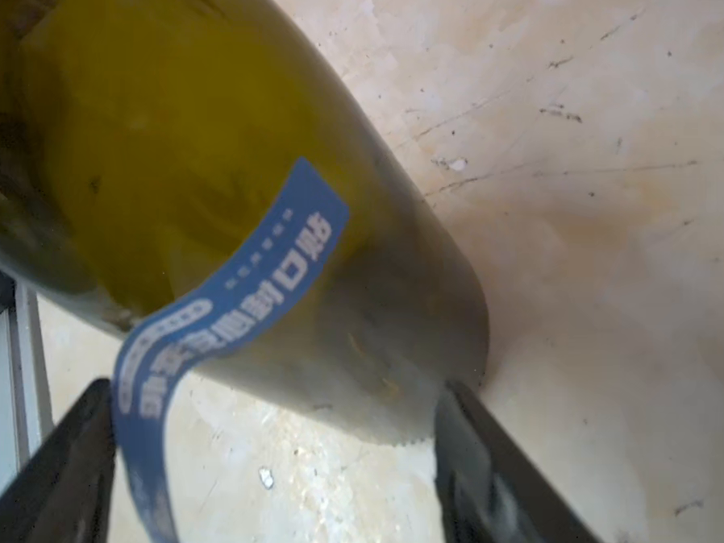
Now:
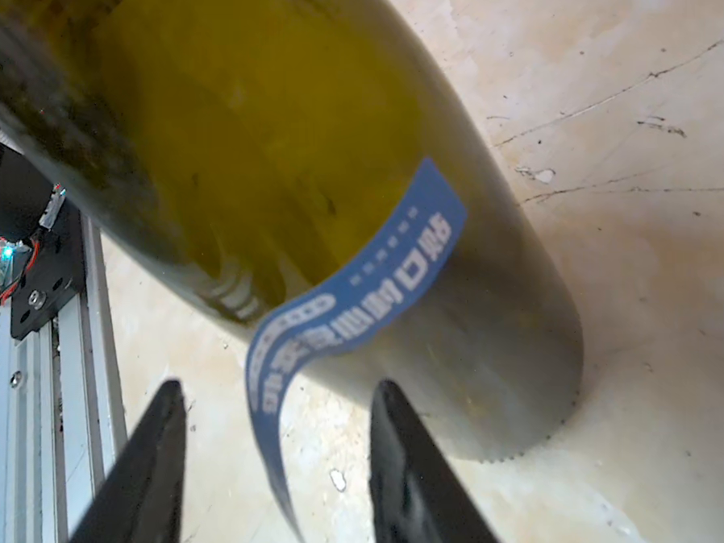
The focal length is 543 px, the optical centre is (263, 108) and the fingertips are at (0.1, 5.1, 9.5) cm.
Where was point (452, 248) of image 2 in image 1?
[335, 246]
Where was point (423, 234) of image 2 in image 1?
[301, 234]
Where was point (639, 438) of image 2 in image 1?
[543, 411]
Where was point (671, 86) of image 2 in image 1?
[569, 75]
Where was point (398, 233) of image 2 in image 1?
[273, 235]
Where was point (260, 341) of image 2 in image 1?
[133, 346]
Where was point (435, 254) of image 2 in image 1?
[316, 253]
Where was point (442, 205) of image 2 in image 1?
[320, 204]
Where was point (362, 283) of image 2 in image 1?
[238, 286]
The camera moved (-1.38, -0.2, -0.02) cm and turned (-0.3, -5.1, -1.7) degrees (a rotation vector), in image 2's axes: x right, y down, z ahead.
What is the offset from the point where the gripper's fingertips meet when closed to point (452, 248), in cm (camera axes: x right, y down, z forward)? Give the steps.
Match in image 1: (335, 246)
Lens distortion: small
Without the rotation = (335, 246) rotated by (0.3, 5.1, 1.7) degrees = (381, 248)
Disparity in x = 381 − 452 = -71 px
Pixels from centre = 381 − 263 = 118 px
Depth = (focal length × move right − pixels from centre × move ahead) / disparity = (543 × (-1.38) − 118 × (-0.02)) / (-71) = (-749.34 − (-2.36)) / (-71) = -746.98 / (-71) = 10.5 cm
Right of the camera ≈ 3.6 cm
Down from the camera ≈ 2.5 cm
Offset = (right, down, depth) − fingertips = (3.6, 2.5, 10.5) − (0.1, 5.1, 9.5) = (3.5, -2.6, 1.0) cm
Between the fingers? no
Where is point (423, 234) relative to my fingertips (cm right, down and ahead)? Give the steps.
Match in image 1: (301, 234)
Lens distortion: small
Without the rotation = (301, 234) rotated by (0.3, 5.1, 1.7) degrees = (346, 234)
Disparity in x = 346 − 423 = -77 px
Pixels from centre = 346 − 263 = 83 px
Depth = (focal length × move right − pixels from centre × move ahead) / disparity = (543 × (-1.38) − 83 × (-0.02)) / (-77) = (-749.34 − (-1.66)) / (-77) = -747.68 / (-77) = 9.7 cm
Right of the camera ≈ 2.9 cm
Down from the camera ≈ 2.1 cm
Offset = (right, down, depth) − fingertips = (2.9, 2.1, 9.7) − (0.1, 5.1, 9.5) = (2.8, -3.0, 0.2) cm
Between the fingers? no
